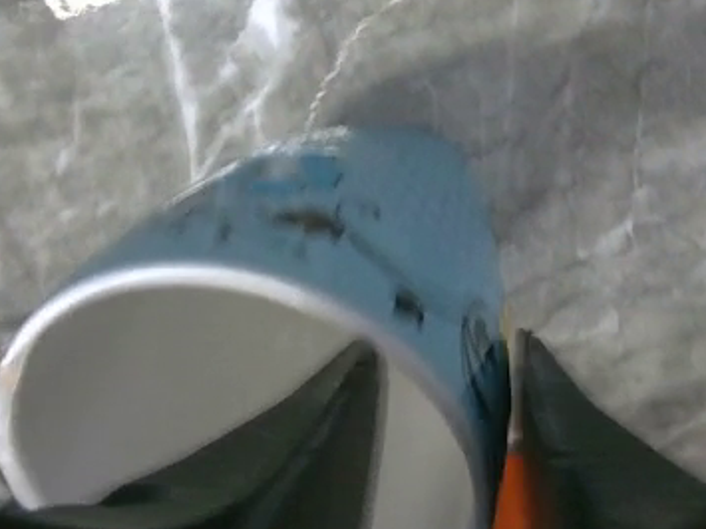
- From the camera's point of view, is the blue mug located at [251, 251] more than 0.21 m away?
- No
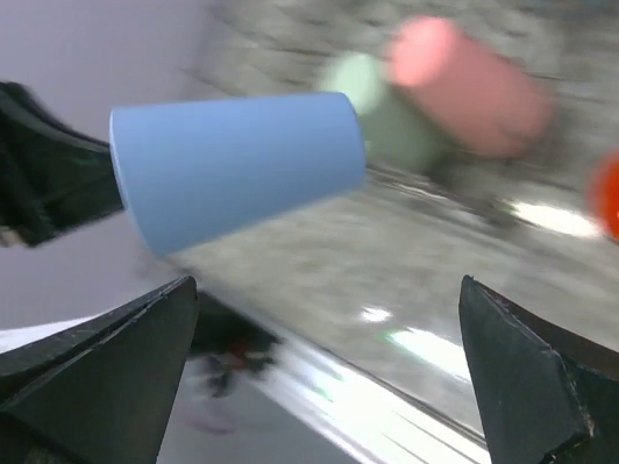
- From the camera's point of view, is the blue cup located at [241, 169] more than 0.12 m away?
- Yes
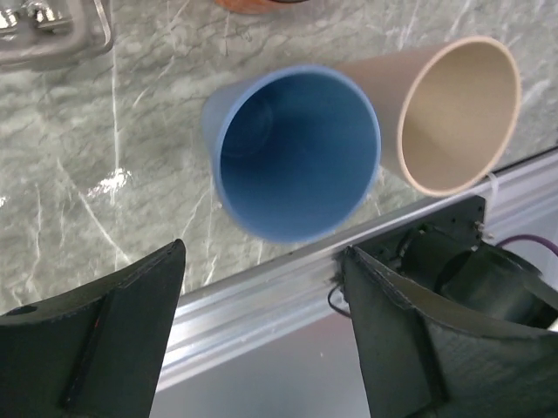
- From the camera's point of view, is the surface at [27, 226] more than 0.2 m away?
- Yes
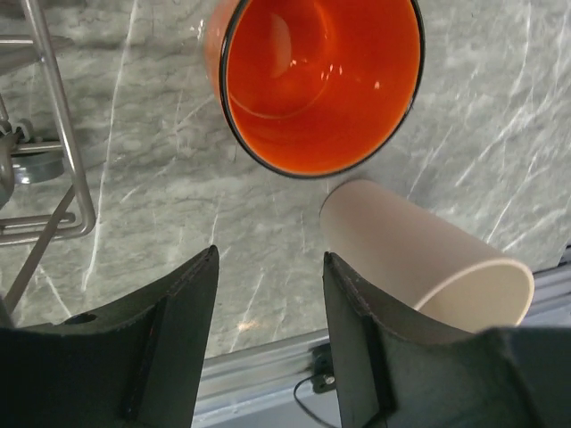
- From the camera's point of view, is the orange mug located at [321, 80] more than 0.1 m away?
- Yes
